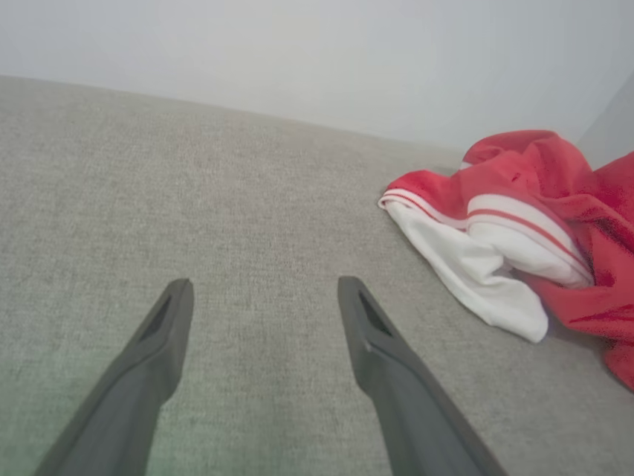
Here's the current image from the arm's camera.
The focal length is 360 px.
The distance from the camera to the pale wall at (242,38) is 19 inches.
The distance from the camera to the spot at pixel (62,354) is 5 inches.
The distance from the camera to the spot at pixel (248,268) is 7 inches.
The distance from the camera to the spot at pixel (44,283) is 6 inches.
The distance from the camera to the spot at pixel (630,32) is 24 inches.
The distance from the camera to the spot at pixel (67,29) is 17 inches.
